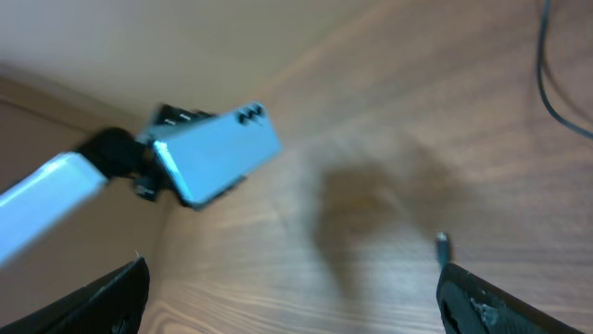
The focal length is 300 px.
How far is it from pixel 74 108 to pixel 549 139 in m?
1.080

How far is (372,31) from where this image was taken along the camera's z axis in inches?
21.38

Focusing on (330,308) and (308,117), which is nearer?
(330,308)

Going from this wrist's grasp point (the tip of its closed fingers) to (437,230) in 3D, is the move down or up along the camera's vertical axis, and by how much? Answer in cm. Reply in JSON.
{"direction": "down", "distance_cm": 3.7}

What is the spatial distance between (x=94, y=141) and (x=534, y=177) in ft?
1.591

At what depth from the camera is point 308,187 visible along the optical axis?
1.717 ft

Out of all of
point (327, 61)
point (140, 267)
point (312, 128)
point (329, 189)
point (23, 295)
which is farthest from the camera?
point (23, 295)

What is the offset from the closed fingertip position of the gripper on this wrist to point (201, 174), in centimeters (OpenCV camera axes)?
(-9.0, -2.7, 20.0)

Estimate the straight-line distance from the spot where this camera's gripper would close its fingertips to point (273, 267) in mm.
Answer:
444

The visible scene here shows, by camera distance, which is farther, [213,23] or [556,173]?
[213,23]

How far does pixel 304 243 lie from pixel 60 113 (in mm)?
823

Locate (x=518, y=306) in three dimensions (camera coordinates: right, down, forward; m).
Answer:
(0.050, 0.031, 0.066)

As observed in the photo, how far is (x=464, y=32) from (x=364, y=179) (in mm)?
239

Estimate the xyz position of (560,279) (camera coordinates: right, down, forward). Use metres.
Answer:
(0.221, 0.094, 0.247)

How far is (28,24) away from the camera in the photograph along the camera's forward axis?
70.0cm

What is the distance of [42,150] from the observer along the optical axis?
0.803m

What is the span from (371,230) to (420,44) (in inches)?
11.33

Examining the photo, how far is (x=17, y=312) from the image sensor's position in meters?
0.715

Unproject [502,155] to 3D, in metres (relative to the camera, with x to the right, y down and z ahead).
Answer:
(0.219, -0.012, 0.312)

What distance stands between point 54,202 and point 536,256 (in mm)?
490

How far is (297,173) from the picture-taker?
558 millimetres

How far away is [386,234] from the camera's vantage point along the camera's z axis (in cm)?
38.0

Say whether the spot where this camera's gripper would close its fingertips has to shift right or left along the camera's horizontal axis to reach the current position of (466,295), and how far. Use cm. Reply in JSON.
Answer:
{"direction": "right", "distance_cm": 4.6}

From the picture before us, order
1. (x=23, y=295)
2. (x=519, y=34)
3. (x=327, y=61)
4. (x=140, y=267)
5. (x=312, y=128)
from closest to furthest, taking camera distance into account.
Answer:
(x=140, y=267), (x=519, y=34), (x=312, y=128), (x=327, y=61), (x=23, y=295)

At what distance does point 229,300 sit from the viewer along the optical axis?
22.66 inches

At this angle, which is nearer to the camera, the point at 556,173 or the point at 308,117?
the point at 556,173

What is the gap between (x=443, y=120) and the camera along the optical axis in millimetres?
378
